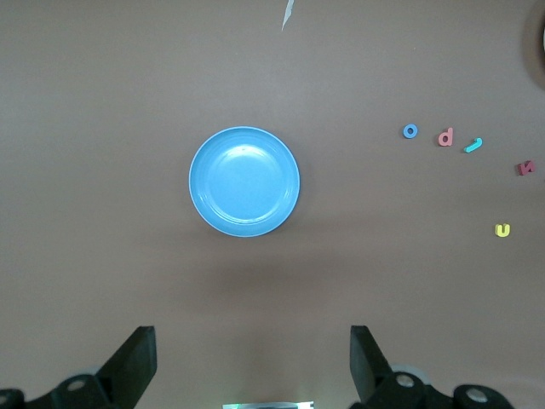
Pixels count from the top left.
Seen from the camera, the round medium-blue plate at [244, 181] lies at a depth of 60.2 centimetres.
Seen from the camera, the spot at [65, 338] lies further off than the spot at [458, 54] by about 9.2 centimetres.
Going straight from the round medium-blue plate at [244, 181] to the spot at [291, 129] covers 12.5 centimetres.
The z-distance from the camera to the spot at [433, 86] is 58.0 centimetres.
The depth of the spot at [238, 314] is 65.5 centimetres.
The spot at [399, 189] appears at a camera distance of 61.4 centimetres.
